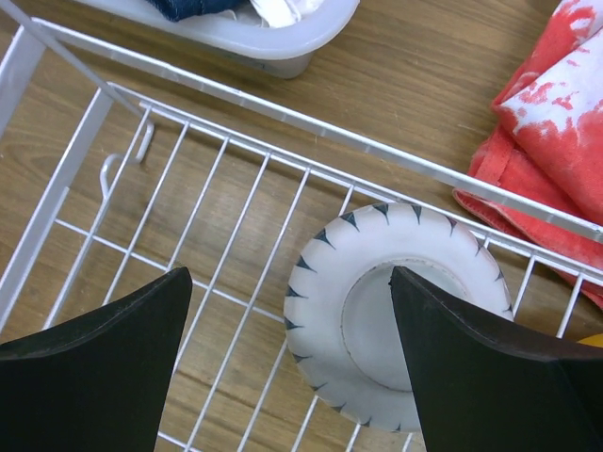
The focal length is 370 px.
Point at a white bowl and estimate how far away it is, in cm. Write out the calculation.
Pixel: (340, 322)
Opposite edges: (315, 392), (459, 224)
Size in the image = √((459 − 315)² + (392 − 224)²) = 221 px
True size ≈ 9.8 cm
Distance = focal length × true size / size in the image = 370 × 9.8 / 221 = 16.4 cm
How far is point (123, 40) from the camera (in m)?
0.278
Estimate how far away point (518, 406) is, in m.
0.062
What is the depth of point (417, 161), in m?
0.143
